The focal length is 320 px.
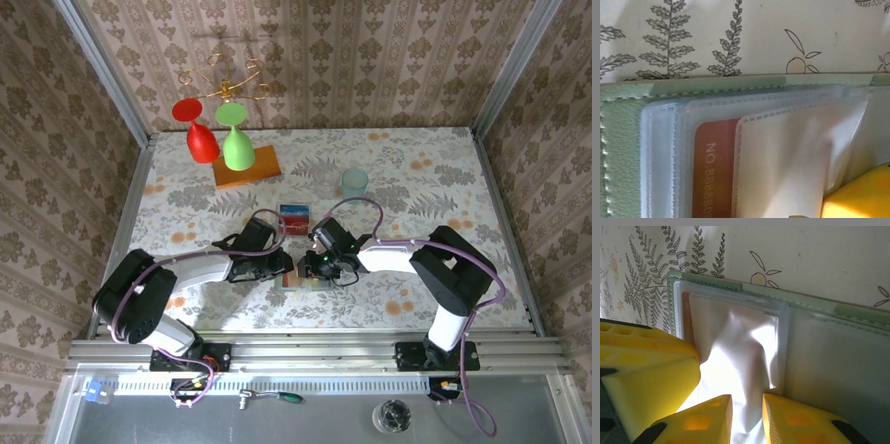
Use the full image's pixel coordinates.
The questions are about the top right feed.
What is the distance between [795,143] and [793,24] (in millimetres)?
38

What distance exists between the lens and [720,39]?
0.089 meters

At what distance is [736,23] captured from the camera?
9.0cm

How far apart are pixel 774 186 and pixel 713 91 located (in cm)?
3.6

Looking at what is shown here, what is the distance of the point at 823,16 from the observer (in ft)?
0.351

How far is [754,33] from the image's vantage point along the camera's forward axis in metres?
0.094

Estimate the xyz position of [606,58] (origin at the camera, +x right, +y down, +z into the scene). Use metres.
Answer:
(-0.032, -0.012, 0.074)

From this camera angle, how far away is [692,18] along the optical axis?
3.27 inches

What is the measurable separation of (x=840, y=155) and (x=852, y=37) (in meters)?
0.045

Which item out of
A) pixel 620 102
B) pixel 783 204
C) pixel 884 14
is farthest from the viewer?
pixel 884 14

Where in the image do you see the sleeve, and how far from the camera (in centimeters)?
[785,166], 10.1 centimeters

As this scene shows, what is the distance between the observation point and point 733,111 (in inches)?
3.34

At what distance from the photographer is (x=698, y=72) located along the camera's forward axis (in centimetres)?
8.8

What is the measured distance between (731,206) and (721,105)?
0.030 m

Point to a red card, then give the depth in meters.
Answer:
(713, 181), 0.085 meters

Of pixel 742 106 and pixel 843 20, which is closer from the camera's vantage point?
pixel 742 106

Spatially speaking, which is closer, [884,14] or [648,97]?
[648,97]

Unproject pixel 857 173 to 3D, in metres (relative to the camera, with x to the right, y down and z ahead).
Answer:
(0.048, 0.028, 0.133)

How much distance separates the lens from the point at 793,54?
0.341 feet
